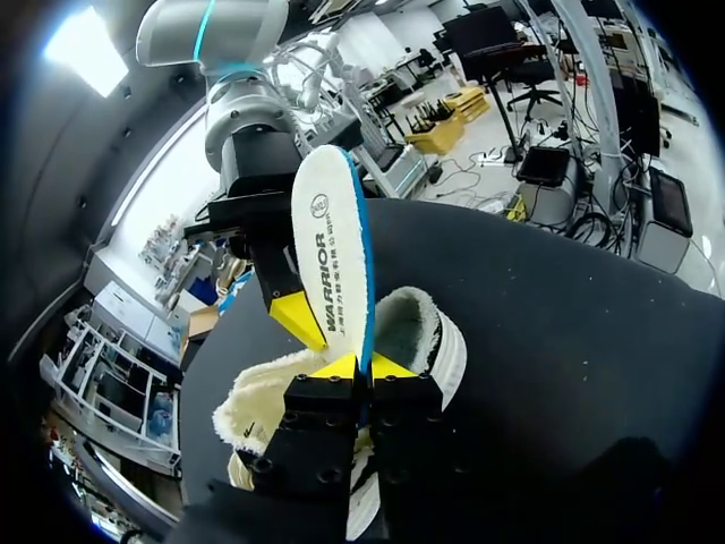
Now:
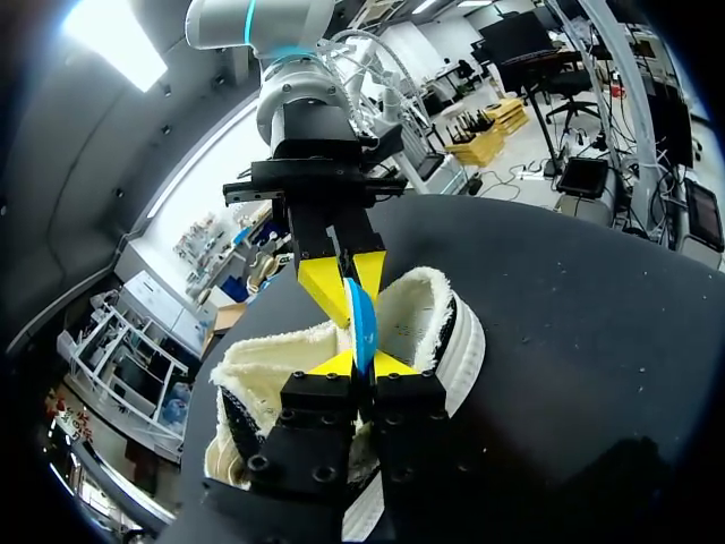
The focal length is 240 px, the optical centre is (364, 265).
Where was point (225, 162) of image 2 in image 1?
[186, 162]
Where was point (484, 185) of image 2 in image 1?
[444, 173]
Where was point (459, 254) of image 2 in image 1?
[420, 263]
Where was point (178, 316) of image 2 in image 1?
[150, 324]
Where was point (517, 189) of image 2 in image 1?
[477, 176]
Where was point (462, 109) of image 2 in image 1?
[422, 98]
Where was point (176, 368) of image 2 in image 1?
[155, 378]
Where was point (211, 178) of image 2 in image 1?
[172, 179]
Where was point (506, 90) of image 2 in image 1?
[468, 78]
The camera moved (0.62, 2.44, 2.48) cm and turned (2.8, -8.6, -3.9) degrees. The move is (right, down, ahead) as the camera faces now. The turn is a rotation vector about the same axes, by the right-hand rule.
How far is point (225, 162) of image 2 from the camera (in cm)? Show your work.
In image 1: (186, 162)
Lens distortion: too large to triangulate
Depth ≈ 363.6 cm
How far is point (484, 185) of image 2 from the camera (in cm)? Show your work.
In image 1: (444, 173)
Lens distortion: too large to triangulate
Depth ≈ 159.1 cm
